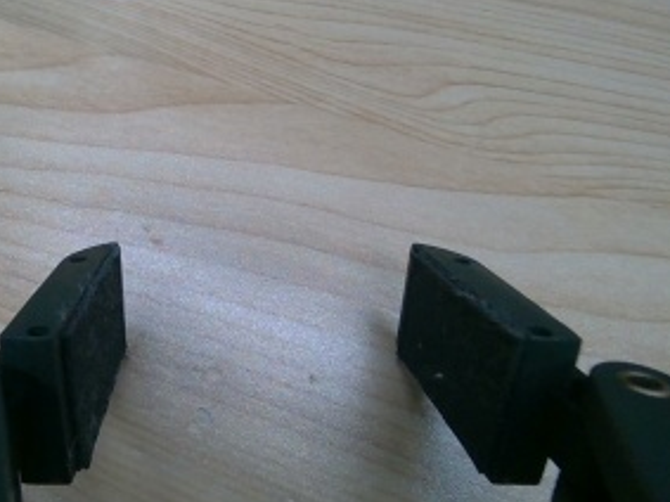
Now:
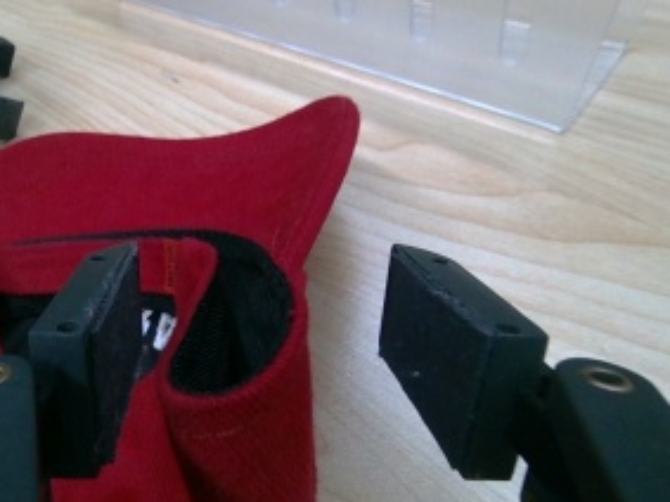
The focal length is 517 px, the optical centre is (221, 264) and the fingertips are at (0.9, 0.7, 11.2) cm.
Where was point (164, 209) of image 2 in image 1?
out of view
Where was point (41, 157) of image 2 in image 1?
out of view
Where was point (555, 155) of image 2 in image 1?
[122, 11]
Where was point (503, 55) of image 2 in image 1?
out of view
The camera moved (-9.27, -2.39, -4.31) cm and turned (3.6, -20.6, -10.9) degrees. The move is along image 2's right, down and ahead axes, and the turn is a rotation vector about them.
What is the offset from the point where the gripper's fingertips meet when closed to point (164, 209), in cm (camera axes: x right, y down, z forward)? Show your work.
Match in image 1: out of view, so can't triangulate
Depth ≈ 22.1 cm
Right of the camera = (x − centre x) × depth / focal length = (164 − 221) × 22.1 / 517 = -2.4 cm
Down from the camera = (y − centre y) × depth / focal length = (209 − 264) × 22.1 / 517 = -2.4 cm
From the fingertips = (right, down, depth) − fingertips = (-2.4, -2.4, 22.1) − (0.9, 0.7, 11.2) = (-3.3, -3.1, 10.9) cm
Would closing now pinch that exact spot? no
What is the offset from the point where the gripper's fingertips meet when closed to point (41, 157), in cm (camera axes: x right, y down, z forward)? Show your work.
Match in image 1: out of view, so can't triangulate
Depth ≈ 23.8 cm
Right of the camera = (x − centre x) × depth / focal length = (41 − 221) × 23.8 / 517 = -8.3 cm
Down from the camera = (y − centre y) × depth / focal length = (157 − 264) × 23.8 / 517 = -4.9 cm
From the fingertips = (right, down, depth) − fingertips = (-8.3, -4.9, 23.8) − (0.9, 0.7, 11.2) = (-9.2, -5.6, 12.6) cm
Would closing now pinch that exact spot? no
